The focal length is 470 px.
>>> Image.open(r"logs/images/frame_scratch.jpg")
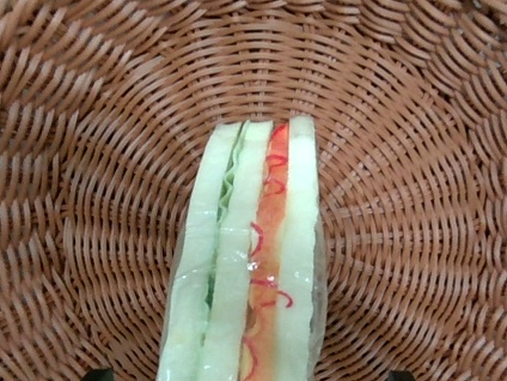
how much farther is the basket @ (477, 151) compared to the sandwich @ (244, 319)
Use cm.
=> The basket @ (477, 151) sits 6.7 cm further back.
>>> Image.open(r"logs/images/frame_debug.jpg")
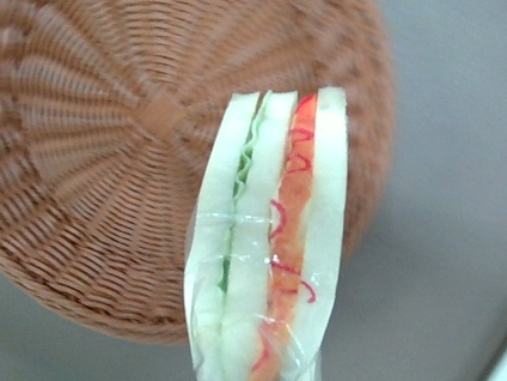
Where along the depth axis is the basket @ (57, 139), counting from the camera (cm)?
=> About 34.3 cm.
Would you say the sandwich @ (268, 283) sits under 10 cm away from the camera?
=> No.
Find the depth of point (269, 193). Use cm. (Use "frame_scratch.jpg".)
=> 17.9 cm or so.
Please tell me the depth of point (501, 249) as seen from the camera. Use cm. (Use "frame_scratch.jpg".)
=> Approximately 21.3 cm.
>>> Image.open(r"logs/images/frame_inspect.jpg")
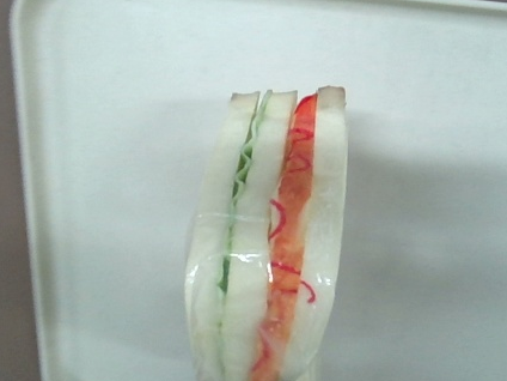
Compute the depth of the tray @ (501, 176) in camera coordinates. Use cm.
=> That's 23.7 cm.
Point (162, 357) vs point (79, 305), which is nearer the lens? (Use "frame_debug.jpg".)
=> It looks like point (79, 305) is nearer.
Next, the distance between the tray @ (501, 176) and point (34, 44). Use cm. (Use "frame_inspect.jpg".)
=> About 25.2 cm.
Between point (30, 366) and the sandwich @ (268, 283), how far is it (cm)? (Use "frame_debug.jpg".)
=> My estimate is 34.6 cm.
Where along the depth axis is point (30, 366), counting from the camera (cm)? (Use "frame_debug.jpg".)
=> Depth: 39.9 cm.
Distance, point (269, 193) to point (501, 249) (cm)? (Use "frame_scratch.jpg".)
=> Best guess: 12.1 cm.
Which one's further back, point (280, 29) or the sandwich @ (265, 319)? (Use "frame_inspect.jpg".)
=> Point (280, 29) is further.
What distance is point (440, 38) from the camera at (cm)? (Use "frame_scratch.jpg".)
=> Maybe 20.0 cm.
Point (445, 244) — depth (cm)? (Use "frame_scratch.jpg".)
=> Around 22.1 cm.
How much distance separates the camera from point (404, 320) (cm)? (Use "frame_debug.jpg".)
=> The camera is 33.5 cm from point (404, 320).
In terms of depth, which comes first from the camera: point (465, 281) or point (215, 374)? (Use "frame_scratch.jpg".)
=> That's point (215, 374).
